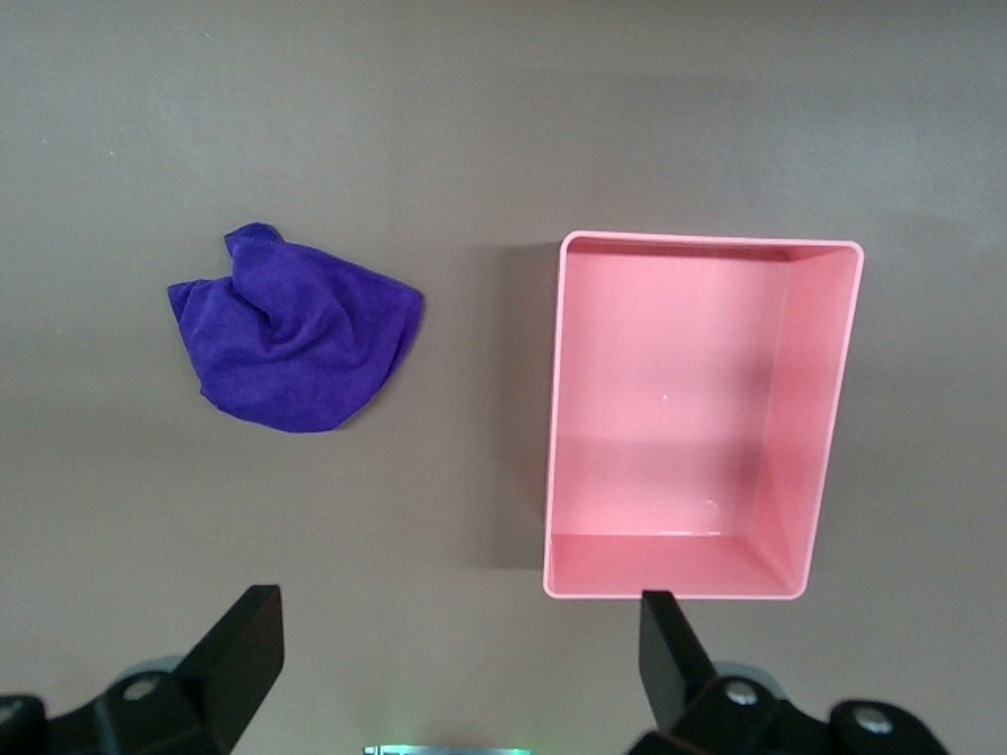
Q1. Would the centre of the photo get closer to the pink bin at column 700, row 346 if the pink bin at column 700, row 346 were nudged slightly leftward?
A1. yes

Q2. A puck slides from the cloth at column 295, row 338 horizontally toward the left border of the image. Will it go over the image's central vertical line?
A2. no

